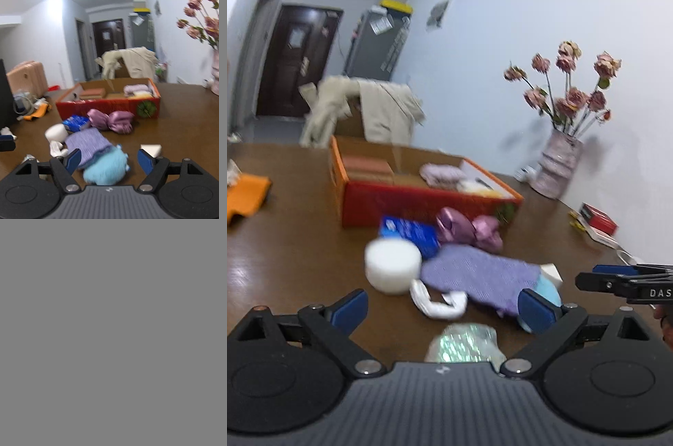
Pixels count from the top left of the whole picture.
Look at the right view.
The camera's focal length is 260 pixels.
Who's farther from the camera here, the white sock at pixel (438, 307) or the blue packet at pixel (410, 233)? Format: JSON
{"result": "blue packet"}
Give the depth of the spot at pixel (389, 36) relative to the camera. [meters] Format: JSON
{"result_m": 2.323}
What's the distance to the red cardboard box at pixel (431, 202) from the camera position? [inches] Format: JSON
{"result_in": 14.6}
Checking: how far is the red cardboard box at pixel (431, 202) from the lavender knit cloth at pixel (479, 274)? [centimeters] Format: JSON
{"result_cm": 13.9}
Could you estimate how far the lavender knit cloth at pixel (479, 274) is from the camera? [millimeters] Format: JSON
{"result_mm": 282}
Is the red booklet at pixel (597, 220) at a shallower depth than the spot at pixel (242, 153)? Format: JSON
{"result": false}
